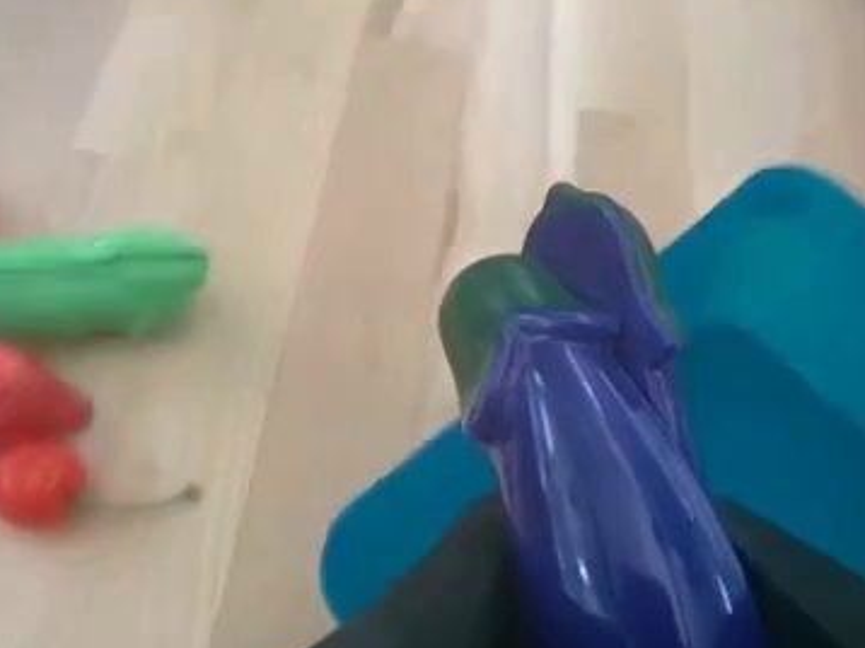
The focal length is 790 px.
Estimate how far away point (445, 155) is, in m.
0.31
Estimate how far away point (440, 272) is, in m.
0.28
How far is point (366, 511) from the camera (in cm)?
17.5
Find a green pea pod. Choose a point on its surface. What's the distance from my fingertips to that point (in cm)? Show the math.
Where the fingertips would meet: at (595, 544), depth ≈ 10.9 cm
Green pea pod: at (109, 286), depth ≈ 23.7 cm
Forward = object depth − fingertip depth = 23.7 − 10.9 = 12.8 cm
Right of the fingertips ≈ -13.5 cm
Down from the fingertips ≈ -5.6 cm
Distance = √(forward² + right² + down²) = √(12.8² + (-13.5)² + (-5.6)²) = 19.4 cm
